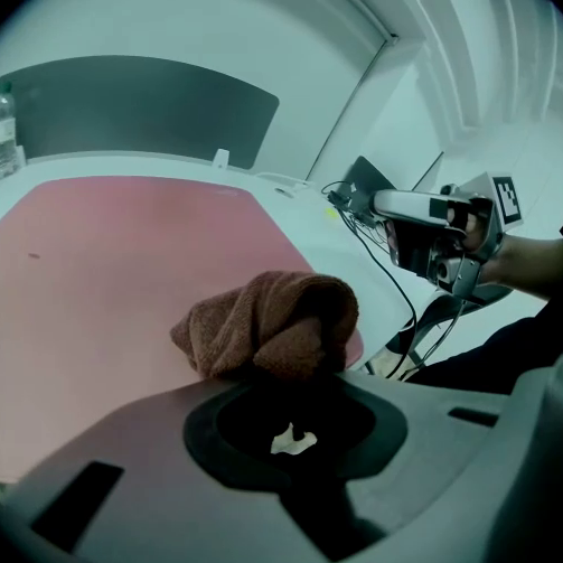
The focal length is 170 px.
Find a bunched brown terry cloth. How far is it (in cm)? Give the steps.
Pixel: (269, 325)
Edge pixels: (262, 374), (266, 272)
Size in the image = √((266 - 262)² + (374 - 272)²) = 102 px
Real size ≈ 5.6 cm
Distance from the camera = focal length · real size / size in the image = 170 · 5.6 / 102 = 9.3 cm
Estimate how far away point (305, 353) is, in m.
0.078
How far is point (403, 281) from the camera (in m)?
0.426
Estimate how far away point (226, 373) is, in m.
0.079
